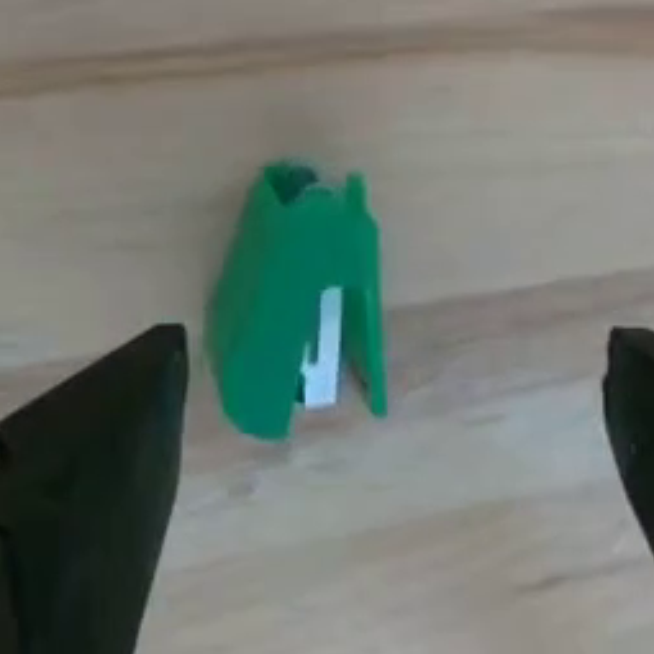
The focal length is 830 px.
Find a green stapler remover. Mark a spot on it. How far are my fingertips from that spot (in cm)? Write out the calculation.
Where the fingertips would meet: at (388, 352), depth ≈ 11.0 cm
Green stapler remover: at (303, 334), depth ≈ 12.1 cm
Ahead = object depth − fingertip depth = 12.1 − 11.0 = 1.1 cm
Right of the fingertips ≈ -1.1 cm
Down from the fingertips ≈ -0.1 cm
Total distance = √(ahead² + right² + down²) = √(1.1² + (-1.1)² + (-0.1)²) = 1.6 cm
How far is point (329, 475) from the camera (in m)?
0.15
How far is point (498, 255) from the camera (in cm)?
14.4
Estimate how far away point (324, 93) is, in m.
0.13
